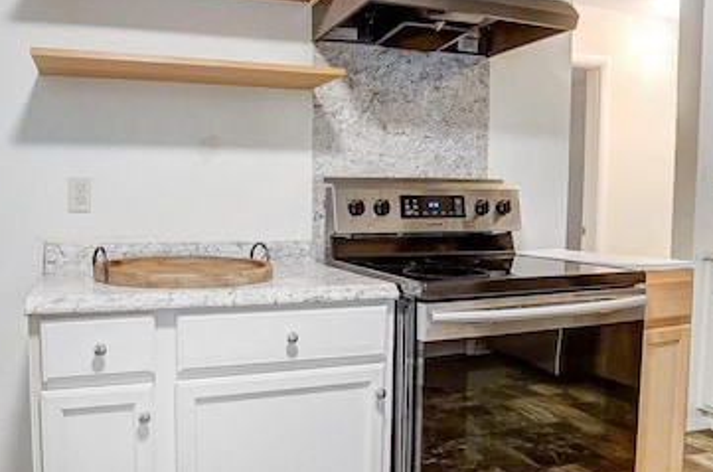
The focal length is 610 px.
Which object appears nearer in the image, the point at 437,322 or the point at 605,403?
the point at 437,322

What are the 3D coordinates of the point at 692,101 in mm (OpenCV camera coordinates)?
(1543, -621, 3077)

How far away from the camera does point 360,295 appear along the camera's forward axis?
156cm

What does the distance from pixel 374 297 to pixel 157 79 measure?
39.1 inches

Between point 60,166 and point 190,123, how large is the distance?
17.2 inches

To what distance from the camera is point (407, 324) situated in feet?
5.24

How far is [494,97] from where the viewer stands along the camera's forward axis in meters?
2.45

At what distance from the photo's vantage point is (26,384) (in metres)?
1.83

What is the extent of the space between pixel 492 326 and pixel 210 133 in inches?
42.9

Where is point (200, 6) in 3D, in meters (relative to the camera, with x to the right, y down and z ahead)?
(-0.52, -0.75, 1.98)

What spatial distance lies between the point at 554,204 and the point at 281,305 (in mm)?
1496

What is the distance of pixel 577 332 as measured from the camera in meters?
1.78

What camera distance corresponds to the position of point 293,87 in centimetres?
206

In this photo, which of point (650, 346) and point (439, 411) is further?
point (650, 346)

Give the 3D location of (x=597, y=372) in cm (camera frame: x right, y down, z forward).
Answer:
(68, 39, 182)

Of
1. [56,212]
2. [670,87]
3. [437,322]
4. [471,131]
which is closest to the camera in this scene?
[437,322]

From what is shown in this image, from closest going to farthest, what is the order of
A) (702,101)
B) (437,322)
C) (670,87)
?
1. (437,322)
2. (702,101)
3. (670,87)

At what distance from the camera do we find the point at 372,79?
2.21 m

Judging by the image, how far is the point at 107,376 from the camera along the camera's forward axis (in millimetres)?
1342

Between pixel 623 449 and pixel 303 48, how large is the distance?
1.62 metres

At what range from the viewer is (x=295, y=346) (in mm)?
1514

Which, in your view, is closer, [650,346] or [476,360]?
[476,360]

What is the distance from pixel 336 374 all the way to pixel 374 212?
0.69 meters
